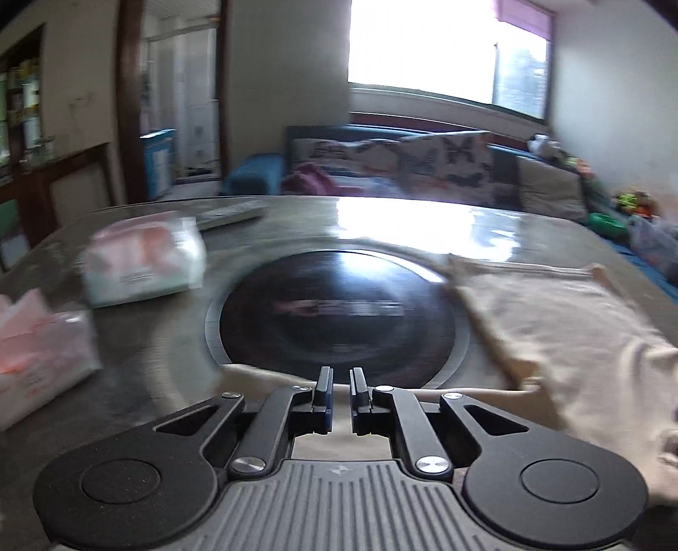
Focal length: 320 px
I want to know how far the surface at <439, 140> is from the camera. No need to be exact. 168 cm
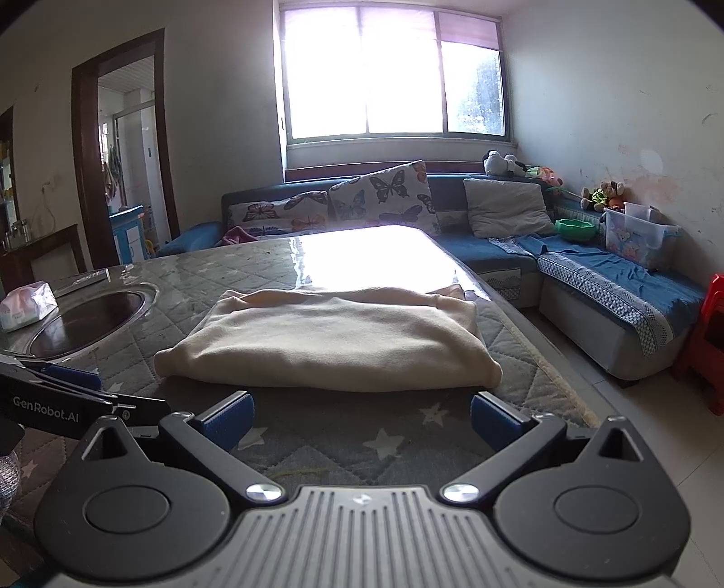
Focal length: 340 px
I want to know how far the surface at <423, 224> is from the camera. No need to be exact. 200 cm
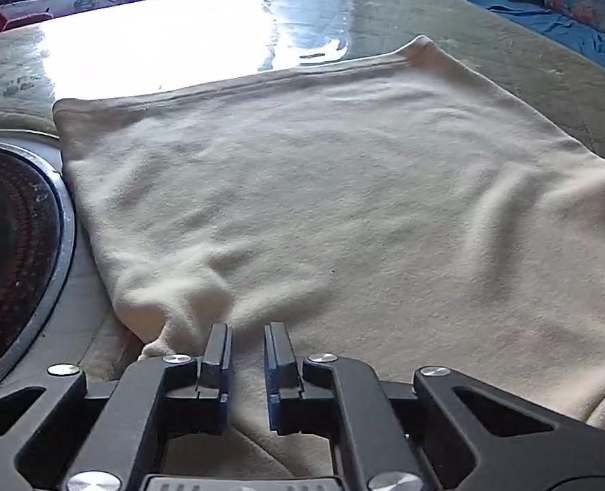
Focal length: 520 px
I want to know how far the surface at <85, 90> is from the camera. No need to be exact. 33 cm
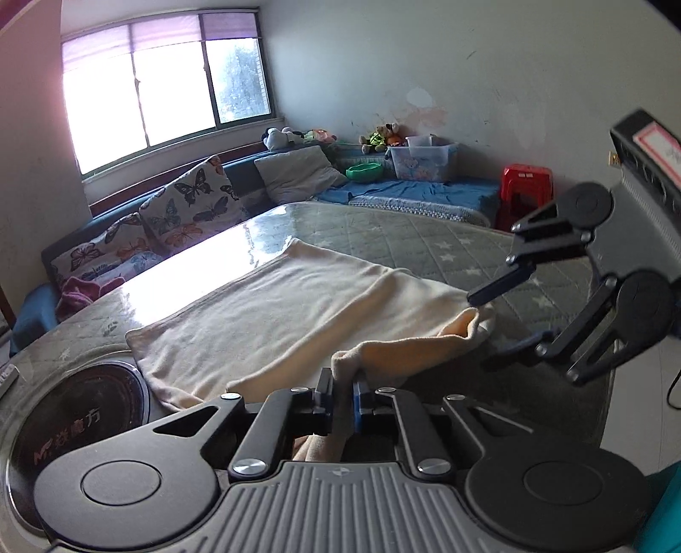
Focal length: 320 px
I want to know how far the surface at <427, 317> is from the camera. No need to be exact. 27 cm
